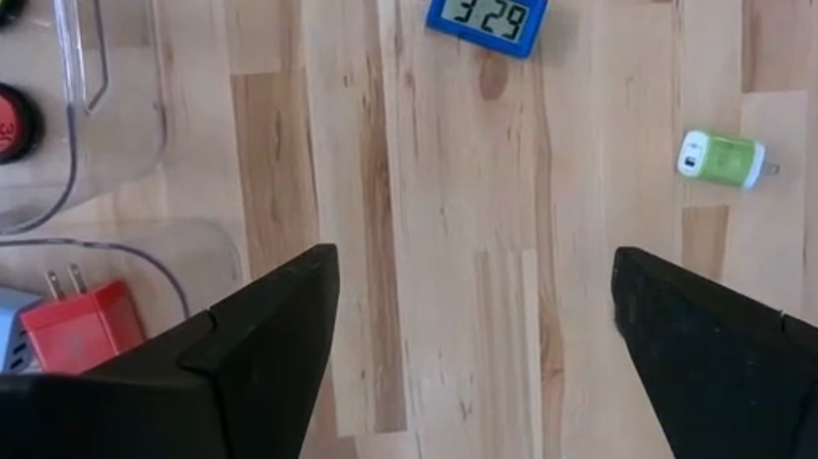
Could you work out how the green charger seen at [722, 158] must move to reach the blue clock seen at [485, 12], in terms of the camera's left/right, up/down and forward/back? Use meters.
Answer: 0.135 to the left; 0.082 up; 0.002 back
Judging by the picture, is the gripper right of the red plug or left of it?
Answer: right
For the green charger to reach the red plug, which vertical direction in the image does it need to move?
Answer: down
